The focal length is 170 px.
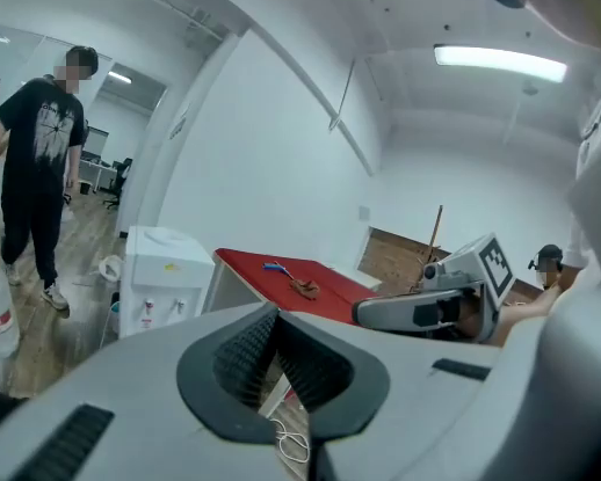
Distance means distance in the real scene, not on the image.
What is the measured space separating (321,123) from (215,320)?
1660 mm

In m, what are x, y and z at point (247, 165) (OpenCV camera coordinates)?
(-0.316, -0.463, 0.978)

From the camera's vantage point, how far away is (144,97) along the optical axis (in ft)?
8.153

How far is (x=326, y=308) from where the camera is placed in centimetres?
80.4

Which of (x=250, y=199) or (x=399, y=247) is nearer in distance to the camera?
(x=250, y=199)

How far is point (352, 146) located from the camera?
71.23 inches

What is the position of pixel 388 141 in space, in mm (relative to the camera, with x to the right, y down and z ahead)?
(1447, -1550, 2474)

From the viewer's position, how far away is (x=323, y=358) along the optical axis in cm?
7.0

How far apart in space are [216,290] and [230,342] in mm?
1132

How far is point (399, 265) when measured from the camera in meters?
2.357

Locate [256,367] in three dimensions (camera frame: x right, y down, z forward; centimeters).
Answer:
(-2.2, 7.2, 8.4)

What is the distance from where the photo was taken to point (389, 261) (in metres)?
2.451

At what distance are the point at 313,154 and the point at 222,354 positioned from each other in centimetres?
154.1

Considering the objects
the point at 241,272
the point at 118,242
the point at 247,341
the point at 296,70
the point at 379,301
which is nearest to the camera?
the point at 247,341

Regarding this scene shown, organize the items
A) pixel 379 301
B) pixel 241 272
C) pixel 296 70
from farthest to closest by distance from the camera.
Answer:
pixel 296 70, pixel 241 272, pixel 379 301

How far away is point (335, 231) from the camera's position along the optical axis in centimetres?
208.2

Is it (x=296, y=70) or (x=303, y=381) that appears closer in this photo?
(x=303, y=381)

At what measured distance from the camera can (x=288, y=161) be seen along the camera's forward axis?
3.967 ft

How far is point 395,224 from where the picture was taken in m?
2.355

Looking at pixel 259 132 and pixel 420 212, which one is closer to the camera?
pixel 259 132

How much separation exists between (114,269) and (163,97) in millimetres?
2336

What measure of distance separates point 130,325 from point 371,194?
2905 millimetres

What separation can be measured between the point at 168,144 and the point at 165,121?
129.3 cm
